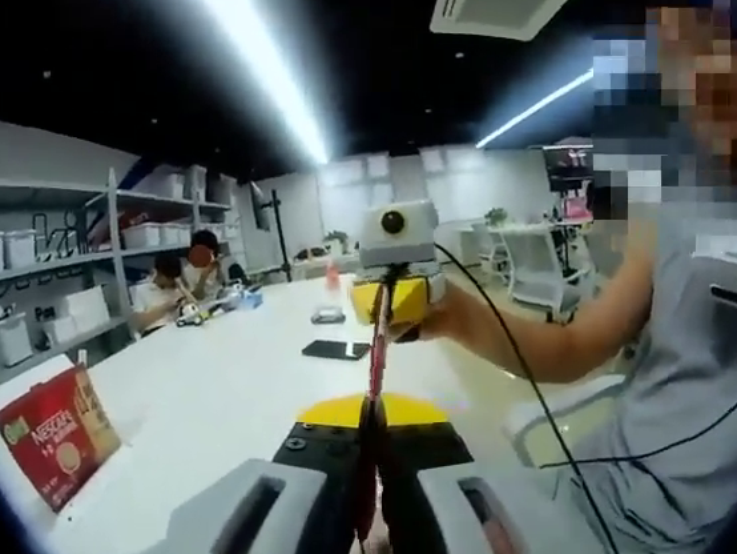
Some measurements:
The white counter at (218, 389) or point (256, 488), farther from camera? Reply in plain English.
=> In terms of distance to the camera, between the white counter at (218, 389) and point (256, 488) the larger belongs to the white counter at (218, 389).
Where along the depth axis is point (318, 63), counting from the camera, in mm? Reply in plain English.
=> The depth of point (318, 63) is 2021 millimeters.
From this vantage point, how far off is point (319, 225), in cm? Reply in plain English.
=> Point (319, 225) lies at roughly 511.8 centimeters from the camera.
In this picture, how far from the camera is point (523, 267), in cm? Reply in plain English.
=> In this image, the depth of point (523, 267) is roughly 181.3 centimeters.
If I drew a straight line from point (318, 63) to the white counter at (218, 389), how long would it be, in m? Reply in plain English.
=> The estimated distance from the white counter at (218, 389) to point (318, 63) is 2.674 meters.
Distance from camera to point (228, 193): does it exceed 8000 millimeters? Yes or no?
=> no
